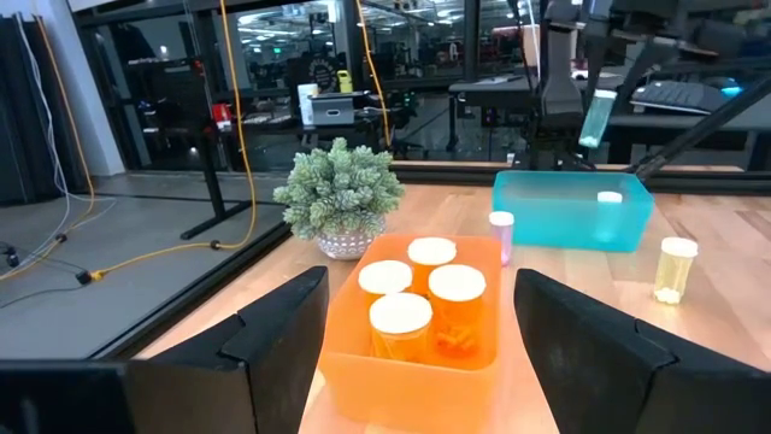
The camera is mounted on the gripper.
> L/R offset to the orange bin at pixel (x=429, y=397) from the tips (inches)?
0.6 inches right
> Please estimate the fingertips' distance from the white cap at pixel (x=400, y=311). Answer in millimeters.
~183 millimeters
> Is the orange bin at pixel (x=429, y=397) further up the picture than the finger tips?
no
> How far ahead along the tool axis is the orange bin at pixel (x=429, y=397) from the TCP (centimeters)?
~9.8 centimeters
